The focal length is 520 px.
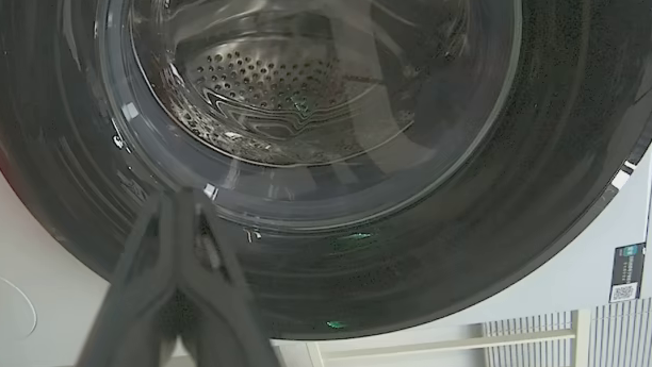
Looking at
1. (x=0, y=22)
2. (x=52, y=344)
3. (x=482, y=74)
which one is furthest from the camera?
(x=52, y=344)

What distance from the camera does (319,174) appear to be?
0.44 m

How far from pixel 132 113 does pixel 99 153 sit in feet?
0.15

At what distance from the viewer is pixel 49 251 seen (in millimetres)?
448

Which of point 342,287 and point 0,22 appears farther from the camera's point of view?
point 342,287

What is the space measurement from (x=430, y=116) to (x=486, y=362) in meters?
1.19

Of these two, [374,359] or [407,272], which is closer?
[407,272]

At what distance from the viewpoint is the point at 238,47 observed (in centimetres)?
38.4

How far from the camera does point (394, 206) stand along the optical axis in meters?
0.42

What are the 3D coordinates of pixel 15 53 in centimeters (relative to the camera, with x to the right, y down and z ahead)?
(-20.2, -8.4, 30.5)

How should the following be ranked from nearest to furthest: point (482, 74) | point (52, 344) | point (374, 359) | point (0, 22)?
1. point (0, 22)
2. point (482, 74)
3. point (52, 344)
4. point (374, 359)

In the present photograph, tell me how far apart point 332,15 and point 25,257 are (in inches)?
13.76

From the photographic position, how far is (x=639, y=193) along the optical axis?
17.18 inches

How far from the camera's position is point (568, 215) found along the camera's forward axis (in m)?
0.40

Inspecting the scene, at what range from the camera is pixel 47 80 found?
32.3cm

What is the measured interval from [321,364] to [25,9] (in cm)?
125.8

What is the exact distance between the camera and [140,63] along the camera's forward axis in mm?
375

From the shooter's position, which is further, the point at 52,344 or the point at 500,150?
the point at 52,344

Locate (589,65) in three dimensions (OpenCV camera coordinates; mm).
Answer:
(152, -71, 346)

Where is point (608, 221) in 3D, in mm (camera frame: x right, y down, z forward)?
(203, 26, 450)

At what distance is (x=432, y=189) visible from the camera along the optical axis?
415 millimetres

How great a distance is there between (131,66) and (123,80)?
0.044 feet

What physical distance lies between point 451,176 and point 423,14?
11.7 cm
